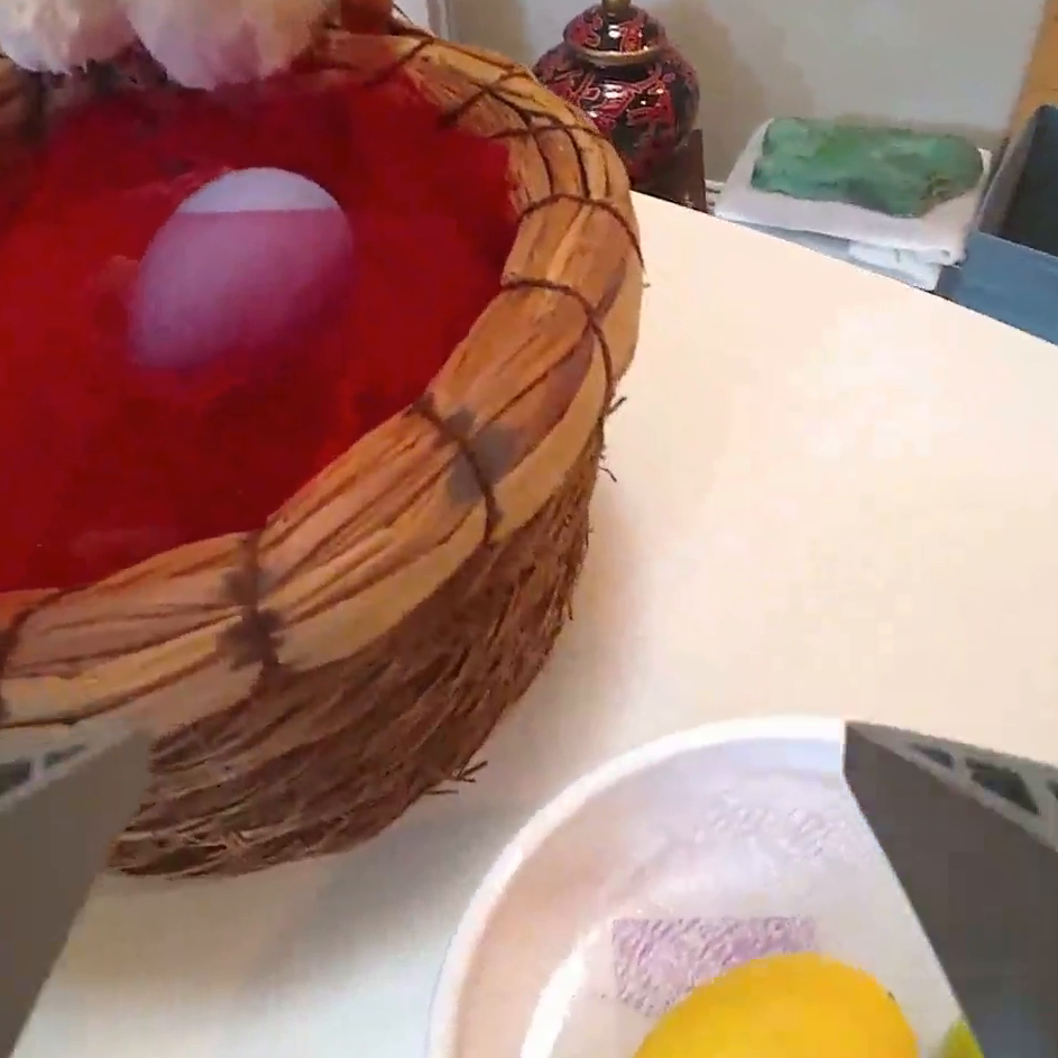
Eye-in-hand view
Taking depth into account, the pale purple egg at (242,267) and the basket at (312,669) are 78 mm apart.
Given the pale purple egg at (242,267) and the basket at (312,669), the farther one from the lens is the pale purple egg.
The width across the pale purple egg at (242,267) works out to 42 mm.
